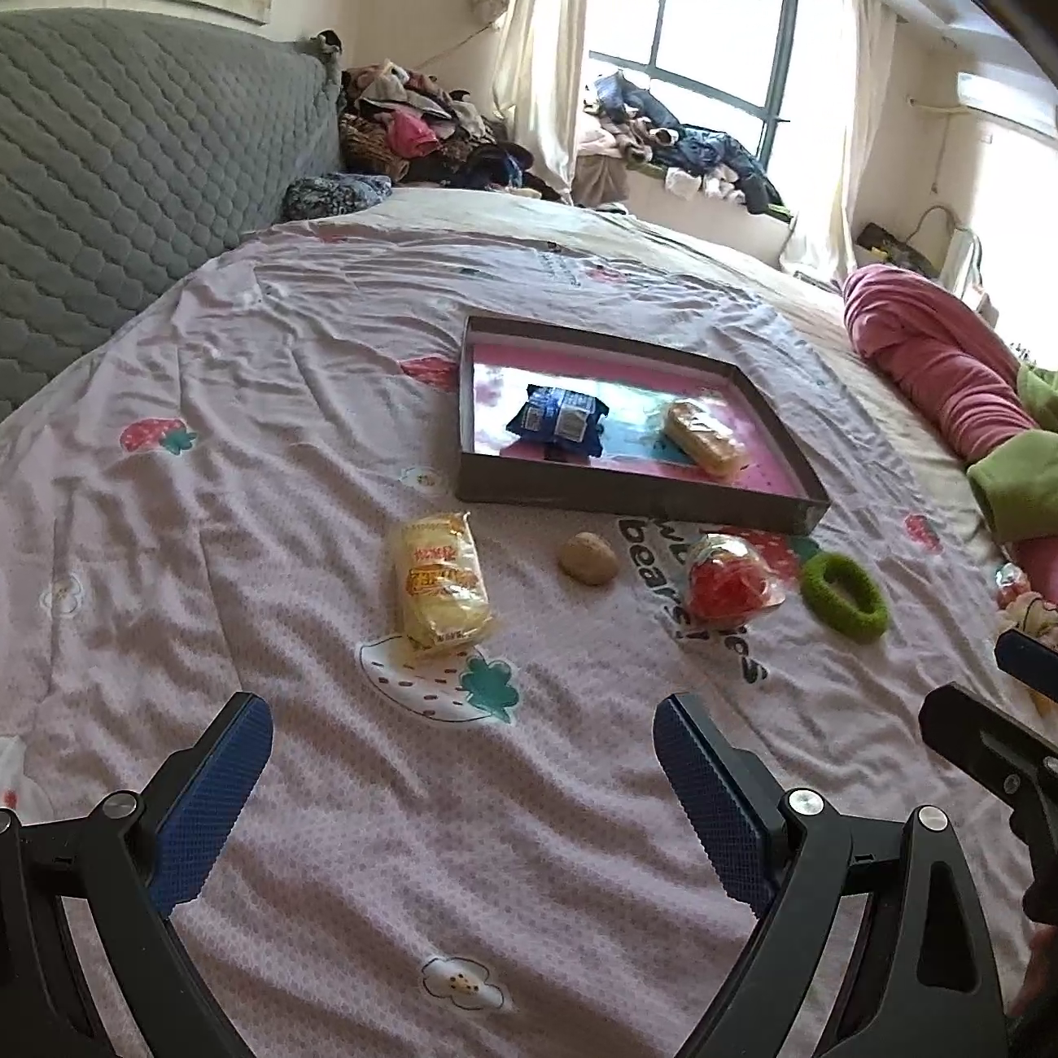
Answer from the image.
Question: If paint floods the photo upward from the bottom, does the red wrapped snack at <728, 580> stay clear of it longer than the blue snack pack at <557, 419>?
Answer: no

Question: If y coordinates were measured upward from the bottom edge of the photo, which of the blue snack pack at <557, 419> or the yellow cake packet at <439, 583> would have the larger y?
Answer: the blue snack pack

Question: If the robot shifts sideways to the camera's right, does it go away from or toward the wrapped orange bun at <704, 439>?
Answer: toward

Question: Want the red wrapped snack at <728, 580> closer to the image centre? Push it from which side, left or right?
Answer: right

